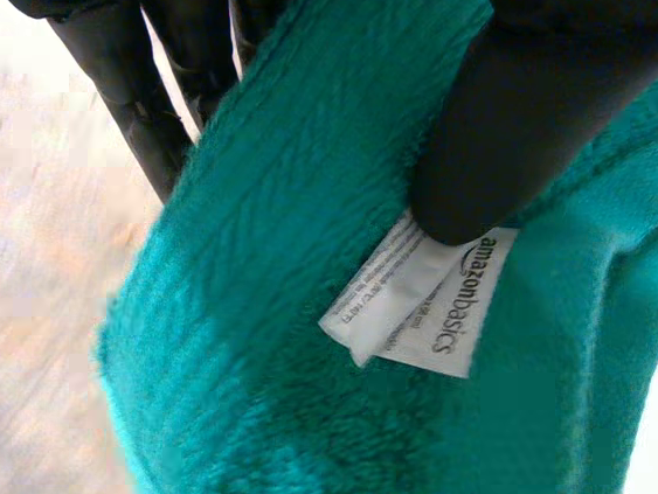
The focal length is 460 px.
The spot at (105,232) appears at a camera distance of 0.48 m.
The spot at (96,264) and the spot at (101,487) sit about 0.22 m from each other.
The camera's distance to the spot at (43,306) comes out to 0.46 m.
The spot at (96,264) has a depth from the camera of 0.47 m.
The actual distance between the spot at (123,481) and the spot at (105,232) is close to 0.25 m.
The spot at (74,111) appears at a camera distance of 0.49 m.
The direct distance between the spot at (43,306) and the spot at (74,111) works out to 0.21 m.
